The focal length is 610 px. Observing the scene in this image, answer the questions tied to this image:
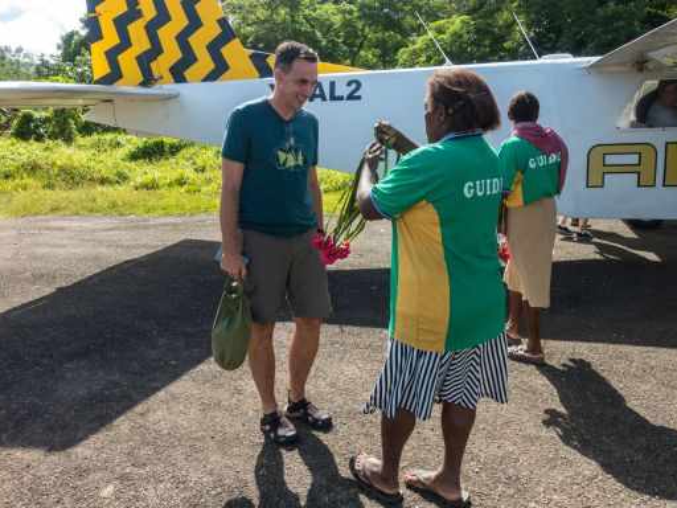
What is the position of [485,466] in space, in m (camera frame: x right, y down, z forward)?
(0.72, 1.04, 2.99)

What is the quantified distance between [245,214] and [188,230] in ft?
21.0

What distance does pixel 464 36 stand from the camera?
17938 millimetres

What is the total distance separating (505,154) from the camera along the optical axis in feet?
12.6

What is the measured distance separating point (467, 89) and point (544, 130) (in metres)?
1.90

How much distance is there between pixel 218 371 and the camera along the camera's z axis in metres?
4.13

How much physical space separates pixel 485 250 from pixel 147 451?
203cm

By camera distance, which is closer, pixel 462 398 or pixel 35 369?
pixel 462 398

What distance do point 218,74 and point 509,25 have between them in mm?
12338

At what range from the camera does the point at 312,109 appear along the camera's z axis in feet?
22.7

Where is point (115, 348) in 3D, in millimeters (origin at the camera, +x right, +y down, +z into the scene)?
(-1650, 701, 4565)

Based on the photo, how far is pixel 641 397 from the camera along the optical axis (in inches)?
145

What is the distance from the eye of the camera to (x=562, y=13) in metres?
15.4

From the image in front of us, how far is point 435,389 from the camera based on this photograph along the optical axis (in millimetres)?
2414

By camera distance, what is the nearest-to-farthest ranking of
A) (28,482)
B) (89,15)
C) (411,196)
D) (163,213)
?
(411,196) → (28,482) → (89,15) → (163,213)

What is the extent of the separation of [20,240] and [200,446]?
6670mm

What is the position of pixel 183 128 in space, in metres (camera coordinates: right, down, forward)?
(-1.91, -1.54, 7.57)

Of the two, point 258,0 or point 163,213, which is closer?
point 163,213

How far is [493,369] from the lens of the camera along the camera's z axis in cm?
250

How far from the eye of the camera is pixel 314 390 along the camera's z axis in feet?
12.6

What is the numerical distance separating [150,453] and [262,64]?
5.85 meters

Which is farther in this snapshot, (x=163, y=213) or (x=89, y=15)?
(x=163, y=213)

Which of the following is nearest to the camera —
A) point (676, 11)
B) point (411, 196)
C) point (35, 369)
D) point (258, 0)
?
point (411, 196)
